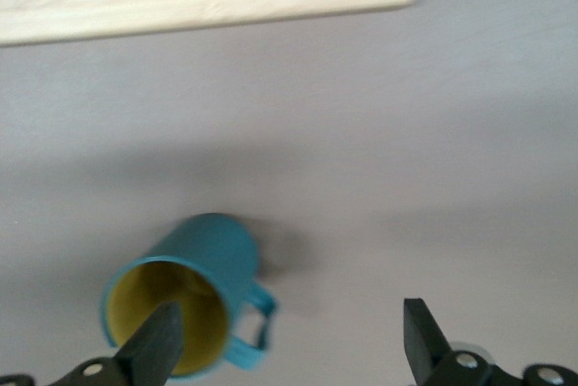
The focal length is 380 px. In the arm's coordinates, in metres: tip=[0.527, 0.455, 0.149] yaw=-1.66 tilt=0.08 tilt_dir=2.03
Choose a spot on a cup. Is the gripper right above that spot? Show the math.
Cup: pixel (201, 267)
Where the gripper would land: (315, 213)
Gap right in the image: about -0.061 m
Gap up in the image: about -0.006 m
Image right, in the arm's axes = (cos(yaw), sin(yaw)) = (cos(-1.66), sin(-1.66)) = (-0.089, -0.996)
Image up, in the arm's axes = (-sin(yaw), cos(yaw)) = (0.996, -0.089)
Move = gap right * image right + gap up * image up = -0.061 * (-0.089, -0.996) + (-0.006) * (0.996, -0.089) = (-0.001, 0.061) m
Target = tip + move = (0.527, 0.455) + (-0.001, 0.061) = (0.526, 0.516) m
Length of the move = sqrt((-0.001)^2 + 0.061^2) = 0.061 m
Lined up (within 0.02 m)? 0.061 >= 0.02, so no
